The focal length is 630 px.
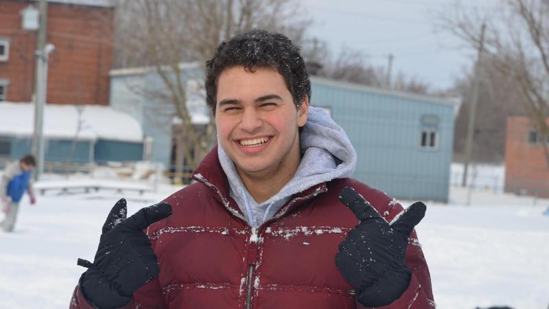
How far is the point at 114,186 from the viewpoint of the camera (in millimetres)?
18969

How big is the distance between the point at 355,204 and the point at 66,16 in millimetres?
36042

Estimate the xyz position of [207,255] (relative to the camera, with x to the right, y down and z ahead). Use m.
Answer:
(-0.24, 0.36, 2.24)

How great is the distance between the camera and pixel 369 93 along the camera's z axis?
25.3 metres

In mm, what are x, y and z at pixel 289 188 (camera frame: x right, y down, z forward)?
(54, 125, 2312)

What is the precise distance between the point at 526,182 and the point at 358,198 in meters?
35.3

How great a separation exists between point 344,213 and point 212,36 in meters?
13.1

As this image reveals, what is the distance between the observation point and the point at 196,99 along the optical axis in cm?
2264

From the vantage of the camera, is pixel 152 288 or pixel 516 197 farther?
pixel 516 197

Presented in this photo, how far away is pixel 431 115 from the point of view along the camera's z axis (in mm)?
25750

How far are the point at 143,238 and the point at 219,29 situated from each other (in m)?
13.3

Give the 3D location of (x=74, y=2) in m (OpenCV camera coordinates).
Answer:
(-11.18, -8.50, 35.03)

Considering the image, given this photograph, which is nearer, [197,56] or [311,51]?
[197,56]

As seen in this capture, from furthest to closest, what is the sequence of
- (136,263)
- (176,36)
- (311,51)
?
(311,51), (176,36), (136,263)

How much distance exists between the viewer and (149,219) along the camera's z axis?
2.15m

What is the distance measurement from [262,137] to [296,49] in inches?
14.6

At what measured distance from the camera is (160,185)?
24.6 m

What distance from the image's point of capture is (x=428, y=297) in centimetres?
213

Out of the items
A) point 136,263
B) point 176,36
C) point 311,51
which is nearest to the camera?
point 136,263

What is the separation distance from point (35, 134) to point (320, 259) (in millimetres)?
18980

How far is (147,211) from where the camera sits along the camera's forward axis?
2.14 m

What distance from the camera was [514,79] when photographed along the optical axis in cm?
1396

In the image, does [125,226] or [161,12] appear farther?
[161,12]
